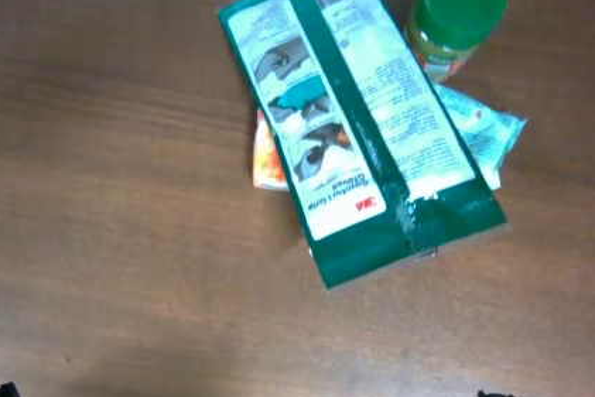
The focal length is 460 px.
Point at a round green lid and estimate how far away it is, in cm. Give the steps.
Position in the image: (457, 20)
Edges: (416, 23), (498, 23)
Size in pixels = 498 - 416 = 82 px
Real size: about 6.1 cm
Depth = focal length * real size / size in pixels = 460 * 6.1 / 82 = 34.2 cm
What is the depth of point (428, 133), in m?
0.35
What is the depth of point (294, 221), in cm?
42.6
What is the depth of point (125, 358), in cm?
41.0
